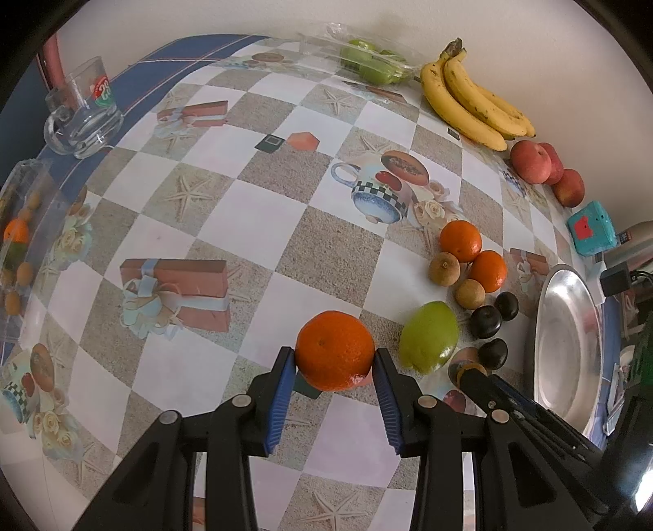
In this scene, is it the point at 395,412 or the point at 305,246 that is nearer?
the point at 395,412

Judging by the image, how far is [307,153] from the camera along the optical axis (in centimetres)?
20.3

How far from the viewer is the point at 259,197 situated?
0.596ft

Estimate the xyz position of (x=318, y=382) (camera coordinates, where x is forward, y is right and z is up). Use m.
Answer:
(0.111, -0.006, -0.044)

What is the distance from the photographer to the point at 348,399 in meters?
0.152

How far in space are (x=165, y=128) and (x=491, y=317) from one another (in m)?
0.360

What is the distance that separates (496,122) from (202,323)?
1.355 feet

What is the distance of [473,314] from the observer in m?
0.178

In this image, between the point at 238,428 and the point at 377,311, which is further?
the point at 377,311

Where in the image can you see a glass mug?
(84,108)

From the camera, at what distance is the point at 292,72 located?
23.9 centimetres

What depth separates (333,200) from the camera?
0.635 ft

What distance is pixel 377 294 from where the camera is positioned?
0.584 feet

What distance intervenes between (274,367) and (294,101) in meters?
0.268

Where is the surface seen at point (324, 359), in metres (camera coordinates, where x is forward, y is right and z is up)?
(0.106, -0.003, -0.031)

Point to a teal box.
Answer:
[591, 228]

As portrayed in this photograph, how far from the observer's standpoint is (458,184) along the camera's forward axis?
231 millimetres

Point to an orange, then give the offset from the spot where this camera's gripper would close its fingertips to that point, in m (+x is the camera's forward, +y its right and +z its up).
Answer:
(335, 349), offset (-0.024, 0.002, 0.008)

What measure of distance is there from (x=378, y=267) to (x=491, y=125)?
0.963 feet

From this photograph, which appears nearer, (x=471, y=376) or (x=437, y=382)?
(x=471, y=376)
